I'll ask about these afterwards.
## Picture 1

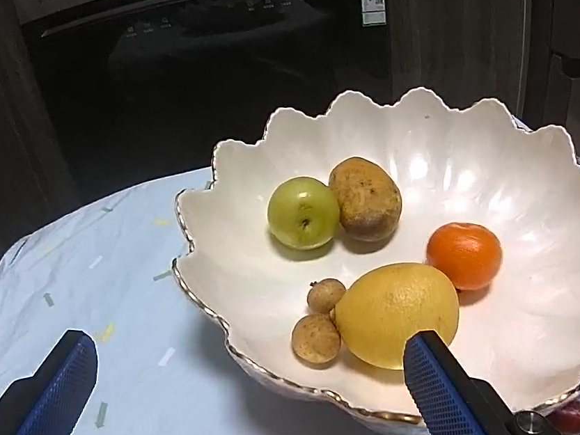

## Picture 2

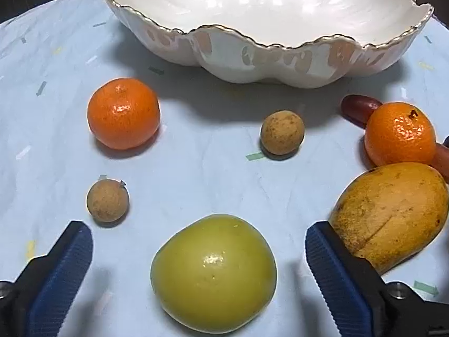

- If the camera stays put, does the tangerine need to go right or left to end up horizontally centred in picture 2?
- right
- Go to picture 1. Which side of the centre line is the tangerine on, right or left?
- right
